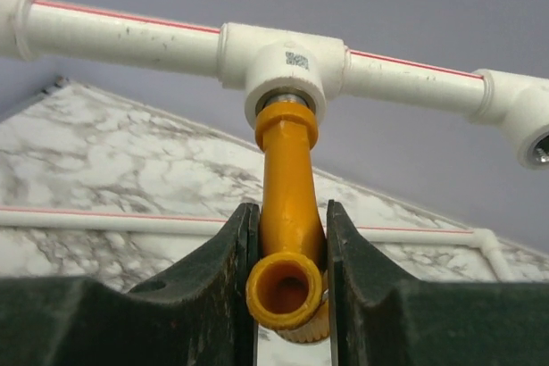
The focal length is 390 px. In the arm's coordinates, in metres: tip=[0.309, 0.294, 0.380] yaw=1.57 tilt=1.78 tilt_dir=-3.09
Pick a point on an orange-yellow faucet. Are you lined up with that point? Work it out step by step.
Orange-yellow faucet: pixel (286, 286)
Going straight down, the gripper lands at: (294, 210)
Gap right in the picture: about -0.003 m
Gap up in the picture: about -0.040 m
Picture right, in the arm's axes = (cos(yaw), sin(yaw)) = (cos(1.57), sin(1.57)) = (0.001, 1.000)
Picture up, in the arm's axes = (-sin(yaw), cos(yaw)) = (-1.000, 0.001)
Move = gap right * picture right + gap up * picture up = -0.003 * (0.001, 1.000) + (-0.040) * (-1.000, 0.001) = (0.040, -0.003) m
Target = tip + move = (0.309, 0.294) + (0.040, -0.003) = (0.349, 0.291) m
Length of the move = sqrt(0.040^2 + (-0.003)^2) = 0.040 m
Lined up (within 0.02 m)? 0.040 >= 0.02, so no
